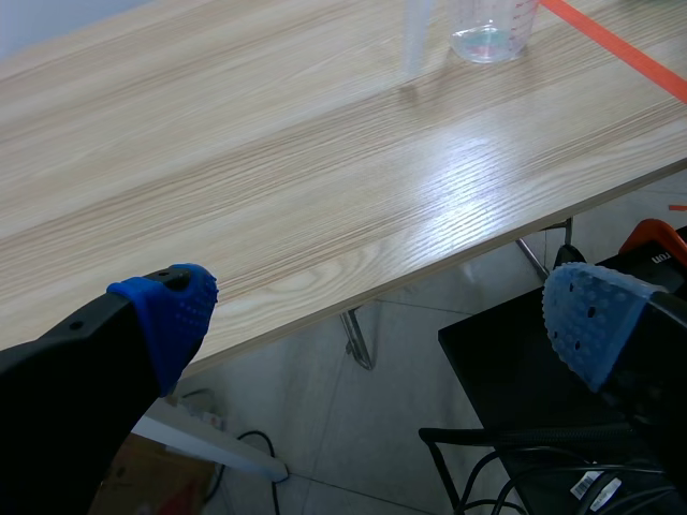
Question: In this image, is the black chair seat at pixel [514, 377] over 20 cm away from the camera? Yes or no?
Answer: yes

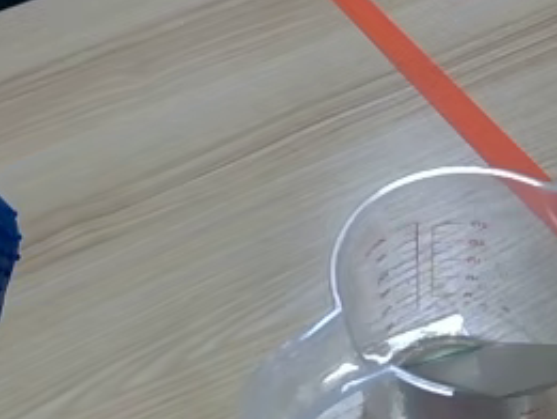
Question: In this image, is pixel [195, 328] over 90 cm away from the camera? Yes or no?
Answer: no

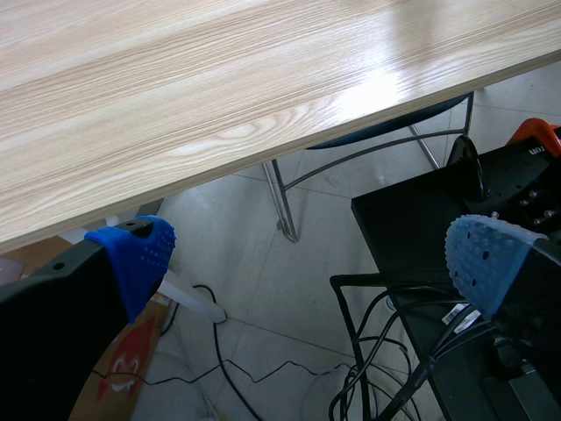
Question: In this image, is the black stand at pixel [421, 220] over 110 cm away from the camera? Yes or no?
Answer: no

